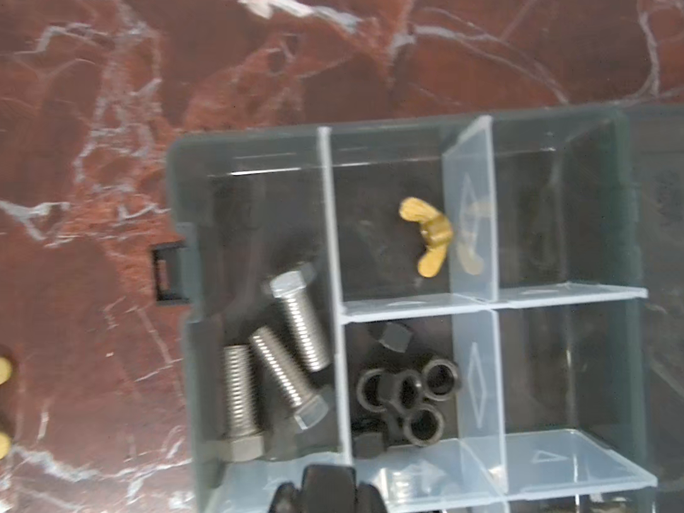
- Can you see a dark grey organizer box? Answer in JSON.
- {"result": true}
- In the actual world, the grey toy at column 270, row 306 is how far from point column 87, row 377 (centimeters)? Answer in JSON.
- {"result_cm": null}
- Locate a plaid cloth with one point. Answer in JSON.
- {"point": null}
